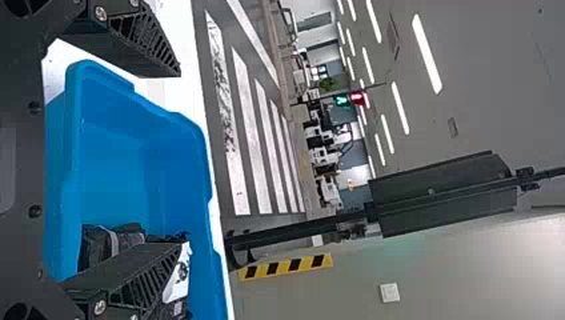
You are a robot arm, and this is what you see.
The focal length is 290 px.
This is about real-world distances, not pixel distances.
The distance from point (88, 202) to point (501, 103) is 361 cm.
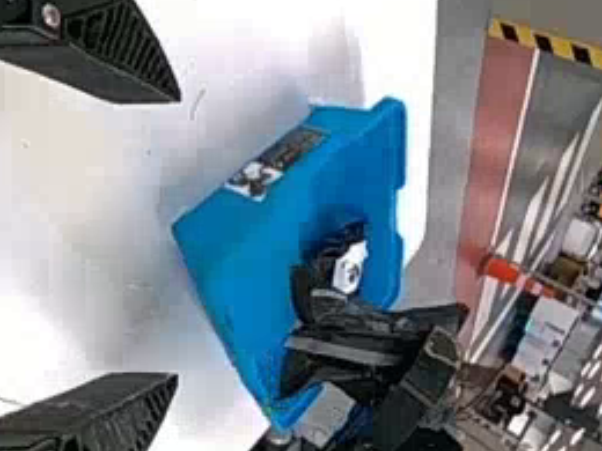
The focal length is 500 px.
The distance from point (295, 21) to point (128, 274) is 23 cm.
